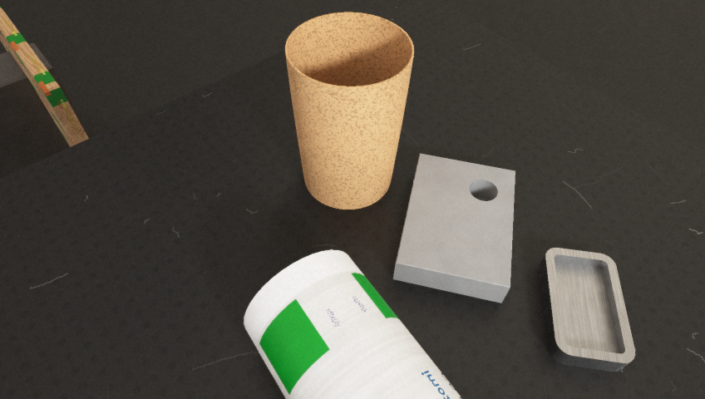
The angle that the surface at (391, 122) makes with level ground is 88°.
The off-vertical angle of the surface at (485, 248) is 90°.
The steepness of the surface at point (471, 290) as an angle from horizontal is 90°.
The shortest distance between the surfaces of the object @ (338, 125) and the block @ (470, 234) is 1.6 centimetres.
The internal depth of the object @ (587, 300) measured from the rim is 0.8 centimetres.
